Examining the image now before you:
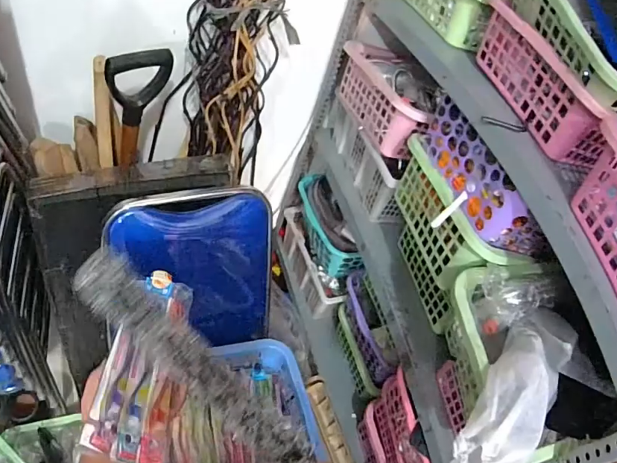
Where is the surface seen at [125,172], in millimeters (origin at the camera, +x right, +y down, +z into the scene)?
(-383, -135, 918)

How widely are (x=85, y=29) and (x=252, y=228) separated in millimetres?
579

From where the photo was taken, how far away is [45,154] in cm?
82.2

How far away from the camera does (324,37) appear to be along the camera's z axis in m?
1.030

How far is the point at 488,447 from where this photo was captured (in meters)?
0.509

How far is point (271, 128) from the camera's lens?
49.68 inches

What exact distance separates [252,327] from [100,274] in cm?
60.2

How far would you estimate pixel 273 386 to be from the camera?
2.978 ft

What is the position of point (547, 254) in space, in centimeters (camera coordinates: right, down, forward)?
(44.0, 2.3, 75.0)

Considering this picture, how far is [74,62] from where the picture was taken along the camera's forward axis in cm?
92.1

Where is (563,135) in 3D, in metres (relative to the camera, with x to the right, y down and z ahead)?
(0.392, -0.154, 0.602)

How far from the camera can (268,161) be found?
1.355 meters

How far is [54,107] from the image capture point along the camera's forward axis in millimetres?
979

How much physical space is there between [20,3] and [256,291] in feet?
2.609

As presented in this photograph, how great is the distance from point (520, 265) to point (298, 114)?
0.706m

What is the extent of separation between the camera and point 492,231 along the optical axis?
0.695 m
